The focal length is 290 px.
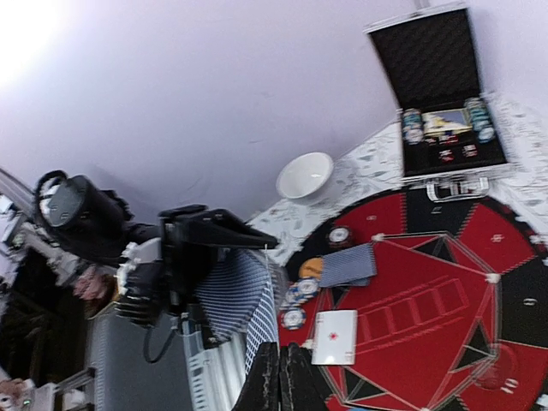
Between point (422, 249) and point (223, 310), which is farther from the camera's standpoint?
point (422, 249)

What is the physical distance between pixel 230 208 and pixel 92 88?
0.43 metres

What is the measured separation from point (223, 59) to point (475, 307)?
592 mm

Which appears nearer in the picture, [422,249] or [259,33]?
[422,249]

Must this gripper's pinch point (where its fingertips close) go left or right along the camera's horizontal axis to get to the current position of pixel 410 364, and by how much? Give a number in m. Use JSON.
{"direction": "right", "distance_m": 0.176}

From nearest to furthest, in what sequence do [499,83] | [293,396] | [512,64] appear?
[293,396] → [512,64] → [499,83]

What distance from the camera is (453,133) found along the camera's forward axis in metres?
0.47

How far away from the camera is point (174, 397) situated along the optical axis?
18.23 inches

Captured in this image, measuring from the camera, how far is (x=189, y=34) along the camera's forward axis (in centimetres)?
46.4

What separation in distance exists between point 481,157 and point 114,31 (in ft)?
2.28

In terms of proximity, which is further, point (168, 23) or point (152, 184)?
point (152, 184)

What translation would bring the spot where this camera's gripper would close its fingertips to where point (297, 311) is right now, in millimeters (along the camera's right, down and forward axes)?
(35, 125, 366)

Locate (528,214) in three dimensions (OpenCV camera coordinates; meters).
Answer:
(0.387, 0.016, 0.329)

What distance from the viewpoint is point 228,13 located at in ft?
1.50

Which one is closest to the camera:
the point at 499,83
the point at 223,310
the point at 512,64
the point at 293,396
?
the point at 293,396

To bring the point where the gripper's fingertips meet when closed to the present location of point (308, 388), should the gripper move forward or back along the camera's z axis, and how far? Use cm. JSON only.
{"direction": "back", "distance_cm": 3.0}

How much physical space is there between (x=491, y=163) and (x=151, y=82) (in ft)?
2.05

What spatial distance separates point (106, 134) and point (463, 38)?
2.371 feet

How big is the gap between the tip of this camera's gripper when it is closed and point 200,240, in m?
0.15

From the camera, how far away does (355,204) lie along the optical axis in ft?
1.76

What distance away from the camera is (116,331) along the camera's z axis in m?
0.69

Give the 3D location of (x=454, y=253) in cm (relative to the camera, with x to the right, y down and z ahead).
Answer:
(26.6, 7.3, 37.5)

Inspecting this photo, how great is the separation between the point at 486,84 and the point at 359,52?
1.039 ft

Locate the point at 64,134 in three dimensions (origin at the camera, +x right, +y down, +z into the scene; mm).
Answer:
(-443, -145, 491)

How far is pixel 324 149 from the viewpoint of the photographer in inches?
27.18

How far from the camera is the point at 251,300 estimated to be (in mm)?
202

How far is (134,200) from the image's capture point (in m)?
0.63
